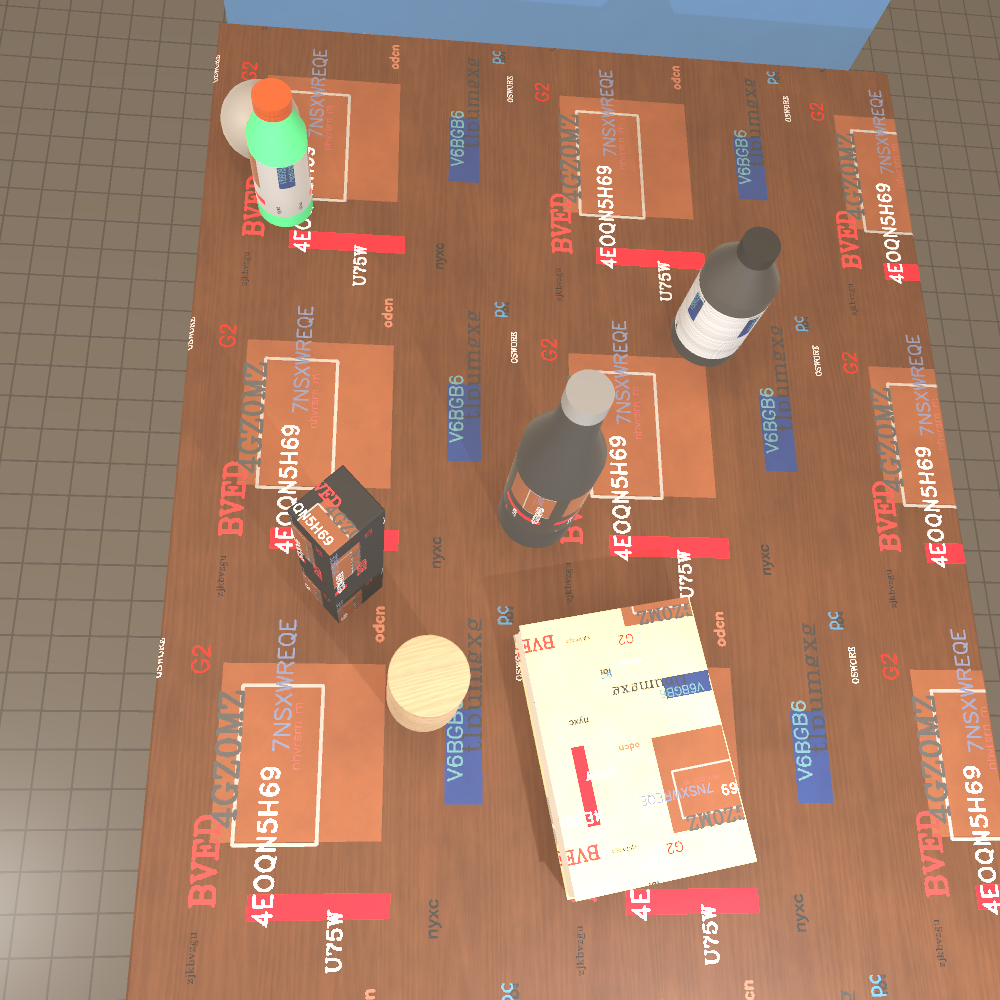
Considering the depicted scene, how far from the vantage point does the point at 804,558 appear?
0.86m

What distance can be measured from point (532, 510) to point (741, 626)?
0.21 m

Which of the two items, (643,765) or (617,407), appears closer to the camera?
(643,765)

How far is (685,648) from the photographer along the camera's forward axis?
793mm

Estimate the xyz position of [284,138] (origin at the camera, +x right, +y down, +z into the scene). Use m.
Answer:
(-0.166, -0.278, 0.810)

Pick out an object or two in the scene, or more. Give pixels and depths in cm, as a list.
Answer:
- cylinder [426, 682]: 71.2 cm

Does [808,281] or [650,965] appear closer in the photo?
[650,965]

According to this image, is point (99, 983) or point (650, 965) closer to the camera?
point (650, 965)

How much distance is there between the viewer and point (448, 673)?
2.348 feet

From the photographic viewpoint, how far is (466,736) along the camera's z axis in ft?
2.58

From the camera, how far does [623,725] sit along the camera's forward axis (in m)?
0.77

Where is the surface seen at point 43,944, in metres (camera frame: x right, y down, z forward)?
(-0.602, 0.586, 1.390)

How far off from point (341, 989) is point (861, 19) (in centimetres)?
102.9

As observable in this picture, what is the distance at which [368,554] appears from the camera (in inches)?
27.50

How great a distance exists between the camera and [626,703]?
0.77 meters

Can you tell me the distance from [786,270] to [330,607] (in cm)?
51.1

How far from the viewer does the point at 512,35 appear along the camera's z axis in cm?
110.6

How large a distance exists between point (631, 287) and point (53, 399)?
1.07 meters
